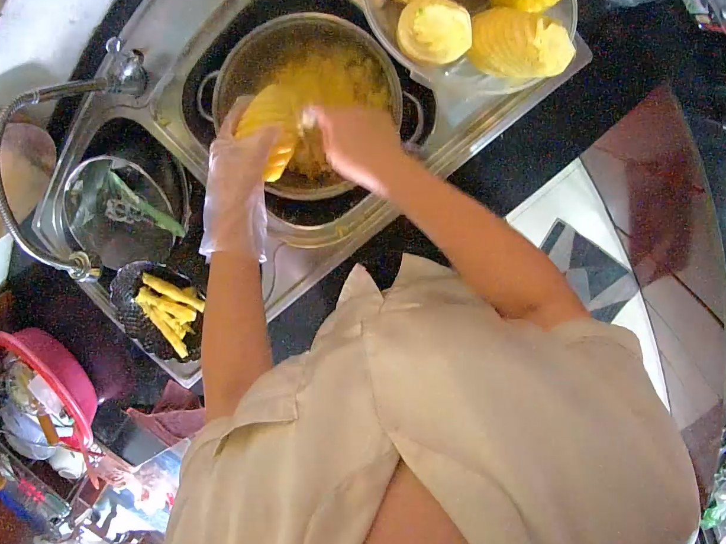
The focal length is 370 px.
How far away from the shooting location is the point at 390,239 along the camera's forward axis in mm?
471

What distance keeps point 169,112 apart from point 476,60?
1.322 feet

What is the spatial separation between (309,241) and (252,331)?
0.530ft

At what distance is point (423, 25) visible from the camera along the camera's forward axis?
25.1 cm

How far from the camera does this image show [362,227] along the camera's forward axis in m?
0.48

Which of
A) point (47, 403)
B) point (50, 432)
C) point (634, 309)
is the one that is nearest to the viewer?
point (47, 403)

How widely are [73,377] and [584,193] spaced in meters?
1.65

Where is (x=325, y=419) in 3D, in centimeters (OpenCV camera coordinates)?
(-2.3, 9.8, 22.8)

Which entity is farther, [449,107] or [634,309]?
[634,309]

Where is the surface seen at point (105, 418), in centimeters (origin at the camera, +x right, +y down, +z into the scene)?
(-75.7, 44.5, 82.1)

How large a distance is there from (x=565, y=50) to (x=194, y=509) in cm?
46.3

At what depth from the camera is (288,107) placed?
414mm

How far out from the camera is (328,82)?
492mm

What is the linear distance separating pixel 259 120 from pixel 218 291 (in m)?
0.21

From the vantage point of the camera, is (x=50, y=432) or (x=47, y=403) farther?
(x=50, y=432)

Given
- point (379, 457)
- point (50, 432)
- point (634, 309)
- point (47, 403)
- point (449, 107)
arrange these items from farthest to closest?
point (634, 309), point (50, 432), point (47, 403), point (449, 107), point (379, 457)

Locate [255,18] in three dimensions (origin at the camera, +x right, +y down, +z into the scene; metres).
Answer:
(-0.139, -0.347, 0.393)

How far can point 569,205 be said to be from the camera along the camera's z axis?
1175 mm

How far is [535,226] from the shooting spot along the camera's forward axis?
1214mm

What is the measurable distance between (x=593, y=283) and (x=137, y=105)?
157.7 cm

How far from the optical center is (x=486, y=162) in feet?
1.35

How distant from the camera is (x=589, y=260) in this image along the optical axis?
49.64 inches
